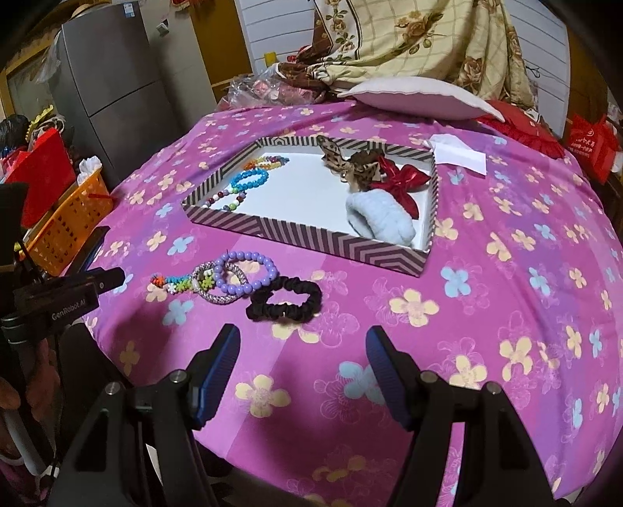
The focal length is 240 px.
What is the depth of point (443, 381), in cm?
6.6
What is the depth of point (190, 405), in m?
0.062
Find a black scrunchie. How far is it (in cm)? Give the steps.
Location: (258, 310)
Opposite edges: (250, 298), (321, 300)
Span in pixels = sqrt((321 - 250)^2 + (300 - 298)^2) = 71 px
True span: about 6.8 cm
Depth = focal length * true span / span in pixels = 240 * 6.8 / 71 = 23.0 cm
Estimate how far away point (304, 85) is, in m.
0.769
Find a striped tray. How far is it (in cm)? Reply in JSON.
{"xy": [394, 257], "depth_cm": 21.0}
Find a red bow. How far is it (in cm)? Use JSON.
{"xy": [403, 180], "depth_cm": 28.7}
